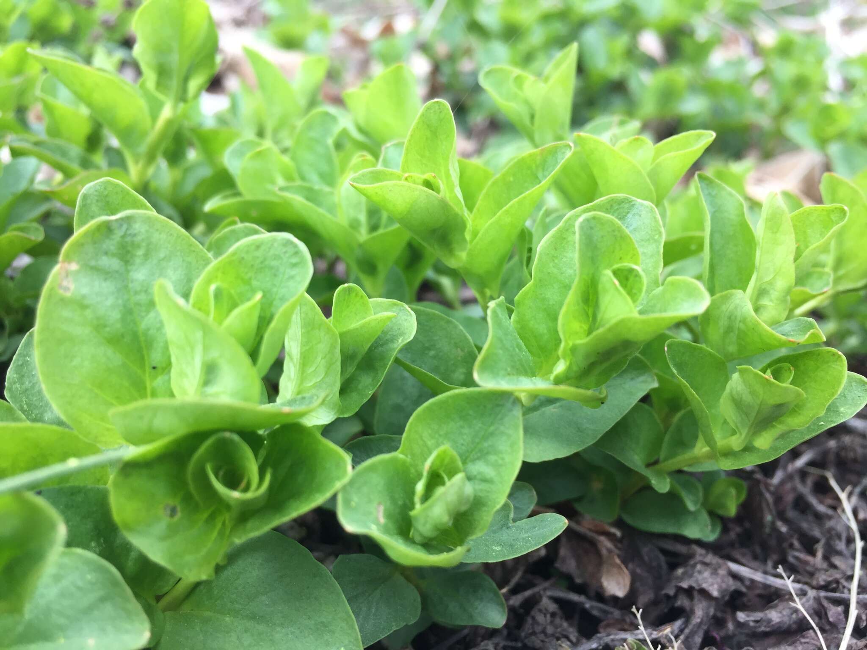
> How long is the green leaf at (220, 492) physically? [cm]
3 centimeters
> Measure the young leaf at (204, 417) for me, longest side. [cm]
2 centimeters
